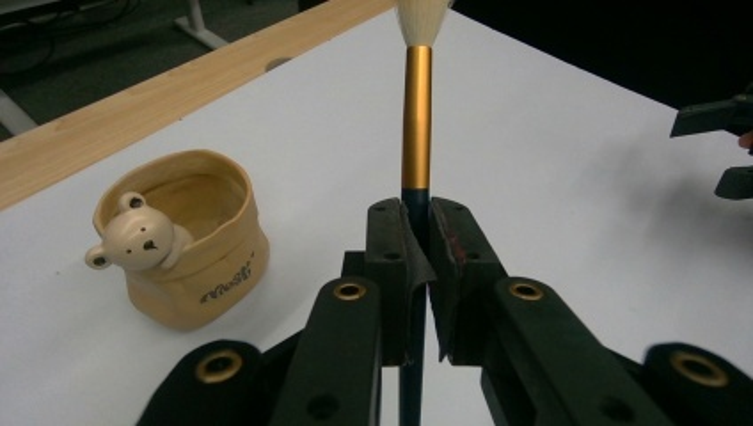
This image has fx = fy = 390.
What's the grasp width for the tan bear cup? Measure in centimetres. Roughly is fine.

9 centimetres

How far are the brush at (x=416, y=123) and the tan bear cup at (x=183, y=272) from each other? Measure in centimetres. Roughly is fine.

15 centimetres

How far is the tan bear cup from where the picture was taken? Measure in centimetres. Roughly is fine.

19 centimetres

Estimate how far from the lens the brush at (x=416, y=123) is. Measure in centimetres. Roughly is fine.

10 centimetres

